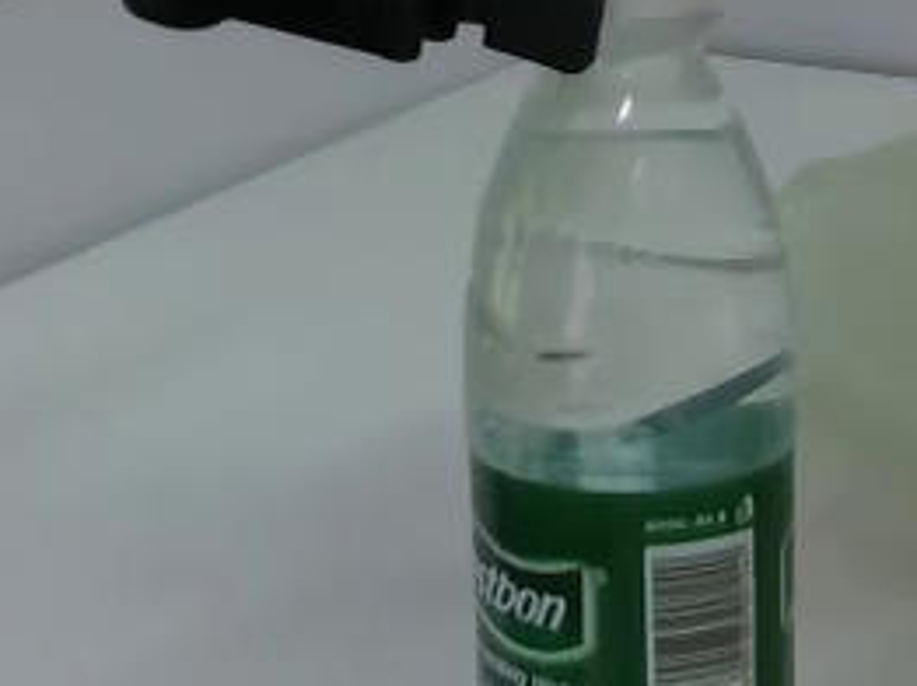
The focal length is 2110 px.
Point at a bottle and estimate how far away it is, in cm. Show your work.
Location: (628, 295)
Opposite edges: (467, 406), (792, 406)
Size in pixels = 792 - 467 = 325 px
Physical size ≈ 5.8 cm
Distance from the camera = focal length * physical size / size in pixels = 2110 * 5.8 / 325 = 37.7 cm
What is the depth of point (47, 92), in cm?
92.5
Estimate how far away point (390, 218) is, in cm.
86.1
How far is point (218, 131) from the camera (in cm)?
96.7
